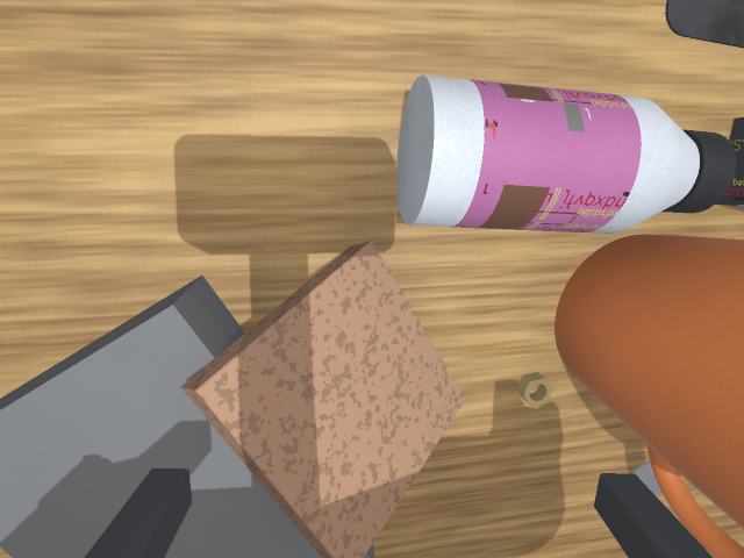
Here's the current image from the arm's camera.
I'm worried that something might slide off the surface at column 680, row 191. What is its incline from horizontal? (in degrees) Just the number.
36
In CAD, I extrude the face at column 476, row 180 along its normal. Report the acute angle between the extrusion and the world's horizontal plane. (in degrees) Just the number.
70
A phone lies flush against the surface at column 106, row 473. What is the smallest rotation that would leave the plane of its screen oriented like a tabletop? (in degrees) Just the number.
0
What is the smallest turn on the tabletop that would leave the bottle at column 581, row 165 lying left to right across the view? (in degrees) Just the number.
3
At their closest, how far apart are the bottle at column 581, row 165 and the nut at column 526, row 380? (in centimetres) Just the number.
7.0
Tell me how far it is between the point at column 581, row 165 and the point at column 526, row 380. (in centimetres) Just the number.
10.5
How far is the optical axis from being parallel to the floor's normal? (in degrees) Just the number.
16
